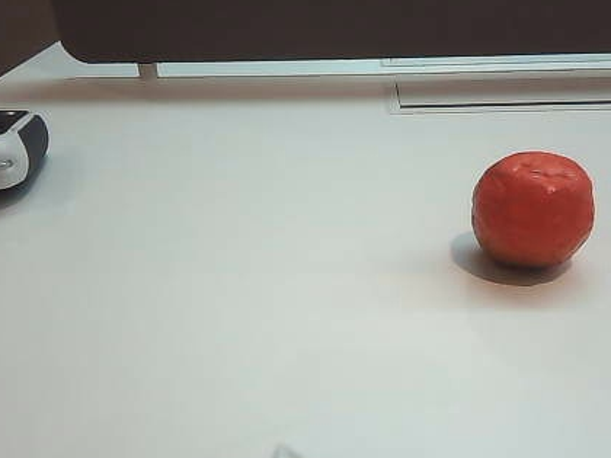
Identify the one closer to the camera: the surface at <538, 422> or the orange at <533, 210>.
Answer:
the surface at <538, 422>
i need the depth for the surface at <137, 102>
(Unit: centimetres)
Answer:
77.6 centimetres
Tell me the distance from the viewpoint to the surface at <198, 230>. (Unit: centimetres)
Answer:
49.3 centimetres
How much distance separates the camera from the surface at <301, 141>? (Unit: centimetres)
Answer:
64.5 centimetres
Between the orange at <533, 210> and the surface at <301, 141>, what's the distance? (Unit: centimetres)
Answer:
30.2 centimetres
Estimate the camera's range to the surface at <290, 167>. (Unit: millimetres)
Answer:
591 millimetres
